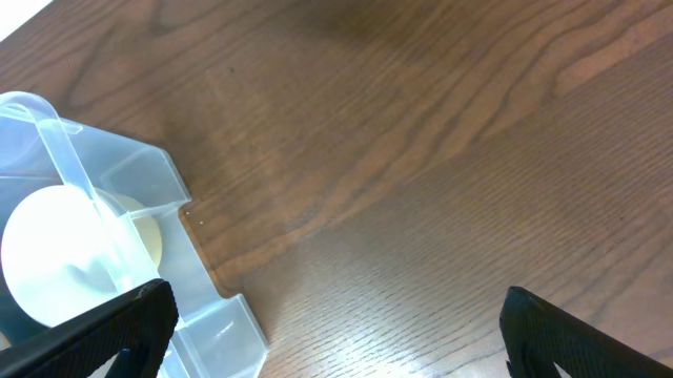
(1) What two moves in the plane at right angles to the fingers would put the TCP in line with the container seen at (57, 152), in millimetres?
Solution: Left by 171 millimetres; up by 4 millimetres
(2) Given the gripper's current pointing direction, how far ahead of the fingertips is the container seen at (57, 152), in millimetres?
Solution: 125 millimetres
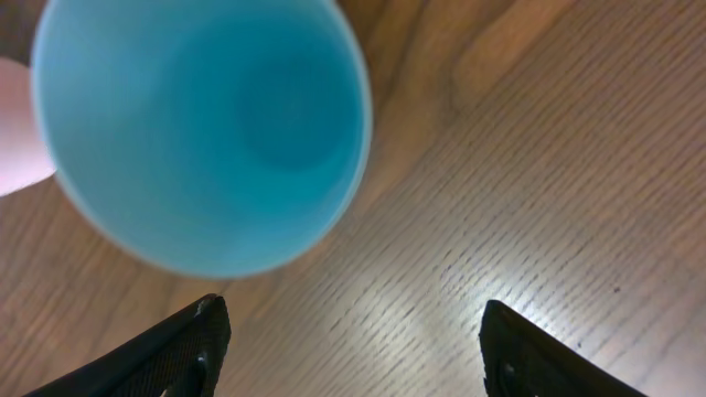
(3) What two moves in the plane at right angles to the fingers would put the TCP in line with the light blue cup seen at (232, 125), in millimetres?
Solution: Left by 52 millimetres; up by 35 millimetres
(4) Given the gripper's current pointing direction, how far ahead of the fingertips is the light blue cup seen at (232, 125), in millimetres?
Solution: 82 millimetres
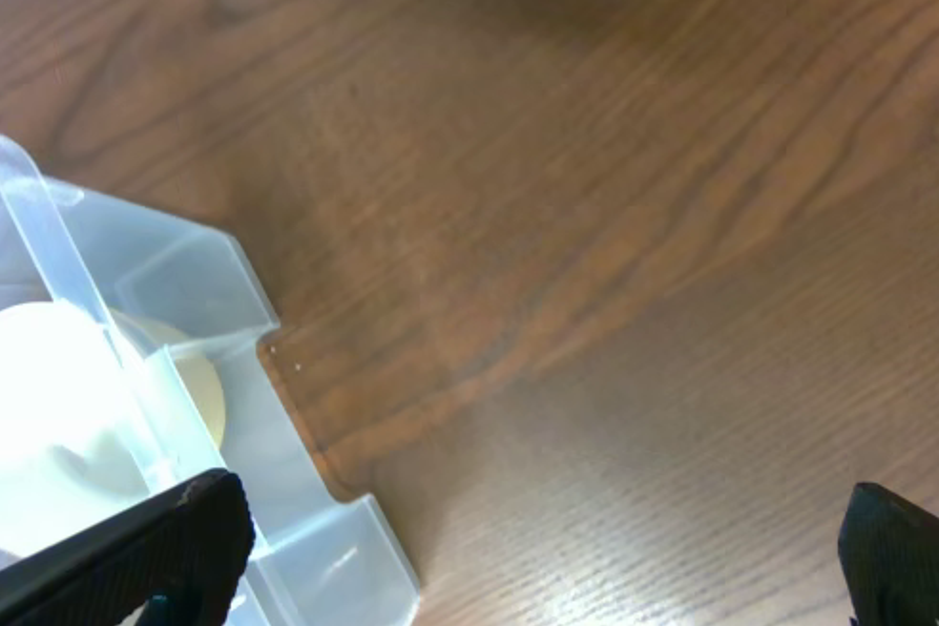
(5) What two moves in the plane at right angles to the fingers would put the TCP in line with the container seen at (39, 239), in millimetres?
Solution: Left by 171 millimetres; up by 4 millimetres
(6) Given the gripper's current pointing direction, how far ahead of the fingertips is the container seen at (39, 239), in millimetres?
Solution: 127 millimetres
